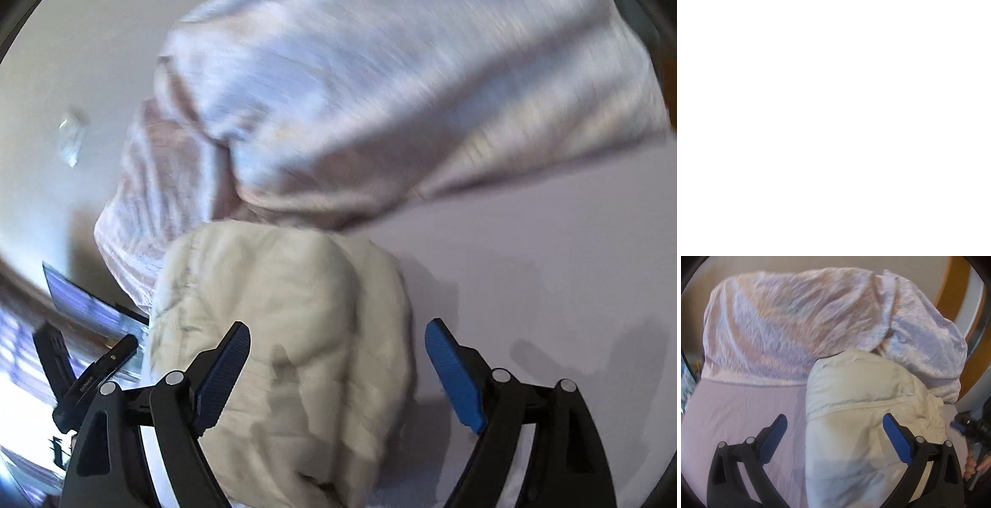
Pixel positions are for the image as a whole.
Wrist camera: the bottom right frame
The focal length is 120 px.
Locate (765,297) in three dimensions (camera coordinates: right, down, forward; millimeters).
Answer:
(-149, -180, 171)

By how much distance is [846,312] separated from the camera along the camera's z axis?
0.228 metres

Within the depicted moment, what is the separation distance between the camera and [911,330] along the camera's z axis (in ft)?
0.858

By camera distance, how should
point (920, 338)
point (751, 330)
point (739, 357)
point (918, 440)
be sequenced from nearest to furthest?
point (918, 440) < point (751, 330) < point (739, 357) < point (920, 338)

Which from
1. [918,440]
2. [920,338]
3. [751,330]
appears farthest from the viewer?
[920,338]

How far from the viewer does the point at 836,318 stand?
23.0 cm

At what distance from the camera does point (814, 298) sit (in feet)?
0.652

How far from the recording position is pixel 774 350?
23.5cm

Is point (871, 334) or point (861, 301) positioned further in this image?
point (871, 334)

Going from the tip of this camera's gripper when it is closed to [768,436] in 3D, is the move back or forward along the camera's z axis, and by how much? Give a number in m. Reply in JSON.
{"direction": "back", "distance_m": 0.058}

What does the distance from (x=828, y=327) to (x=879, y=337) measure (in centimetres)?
13.1

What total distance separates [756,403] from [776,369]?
0.094m

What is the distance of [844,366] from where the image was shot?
188 millimetres

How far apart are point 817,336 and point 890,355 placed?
19.5cm

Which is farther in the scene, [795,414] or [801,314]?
[795,414]

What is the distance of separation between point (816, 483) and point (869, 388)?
0.150 meters

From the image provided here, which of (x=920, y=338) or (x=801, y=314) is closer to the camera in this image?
(x=801, y=314)

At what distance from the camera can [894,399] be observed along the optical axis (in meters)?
0.164

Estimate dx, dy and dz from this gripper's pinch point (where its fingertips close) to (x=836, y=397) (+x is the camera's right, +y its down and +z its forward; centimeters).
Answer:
(0.2, -1.4, 3.1)

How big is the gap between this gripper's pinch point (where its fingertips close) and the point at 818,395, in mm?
53

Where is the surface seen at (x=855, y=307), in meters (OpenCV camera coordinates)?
(0.045, -0.166, 0.226)

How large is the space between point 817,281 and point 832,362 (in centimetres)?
18.0

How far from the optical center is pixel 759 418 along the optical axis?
8.34 inches

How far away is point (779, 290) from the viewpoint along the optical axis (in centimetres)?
17.2

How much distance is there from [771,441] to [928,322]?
0.428 meters

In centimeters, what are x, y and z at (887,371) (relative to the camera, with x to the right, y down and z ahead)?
(8.9, -1.9, 18.9)

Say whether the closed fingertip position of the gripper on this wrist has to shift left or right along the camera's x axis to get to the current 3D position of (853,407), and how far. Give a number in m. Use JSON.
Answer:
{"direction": "right", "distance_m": 0.024}
